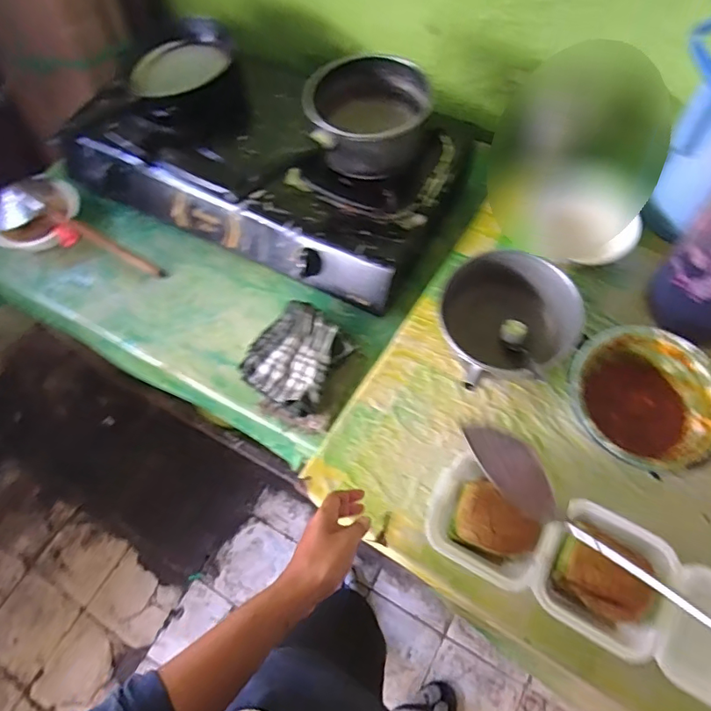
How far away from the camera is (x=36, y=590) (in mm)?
1333

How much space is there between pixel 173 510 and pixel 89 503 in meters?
0.27

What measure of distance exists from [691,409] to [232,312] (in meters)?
0.69

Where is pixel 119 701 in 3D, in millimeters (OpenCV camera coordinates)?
(-169, 249, 366)

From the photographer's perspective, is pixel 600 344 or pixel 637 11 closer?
pixel 600 344

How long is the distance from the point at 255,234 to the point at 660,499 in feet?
2.27

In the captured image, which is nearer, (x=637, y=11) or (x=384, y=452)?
(x=384, y=452)

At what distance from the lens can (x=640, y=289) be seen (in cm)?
77.7

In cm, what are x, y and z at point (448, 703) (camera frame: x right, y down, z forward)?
(20.7, 77.6, 113.6)

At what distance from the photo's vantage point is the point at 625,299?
30.72 inches

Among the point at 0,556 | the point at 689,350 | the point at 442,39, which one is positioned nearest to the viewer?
the point at 689,350

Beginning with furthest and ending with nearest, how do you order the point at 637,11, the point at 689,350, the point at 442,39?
the point at 442,39 → the point at 637,11 → the point at 689,350

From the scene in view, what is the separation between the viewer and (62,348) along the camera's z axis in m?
1.61

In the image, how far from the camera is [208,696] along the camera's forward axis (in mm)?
401

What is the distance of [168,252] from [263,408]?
0.43 meters

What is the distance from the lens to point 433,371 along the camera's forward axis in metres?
0.73

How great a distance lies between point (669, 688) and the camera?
52.4 centimetres

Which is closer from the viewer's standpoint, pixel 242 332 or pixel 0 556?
pixel 242 332

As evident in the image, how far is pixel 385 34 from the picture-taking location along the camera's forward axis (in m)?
0.94

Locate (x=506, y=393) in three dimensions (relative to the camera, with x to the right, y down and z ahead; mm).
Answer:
(209, 53, 702)

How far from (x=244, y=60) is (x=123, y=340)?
0.55 m

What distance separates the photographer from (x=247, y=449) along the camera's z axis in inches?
52.22

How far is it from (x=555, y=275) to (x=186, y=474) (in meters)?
1.11
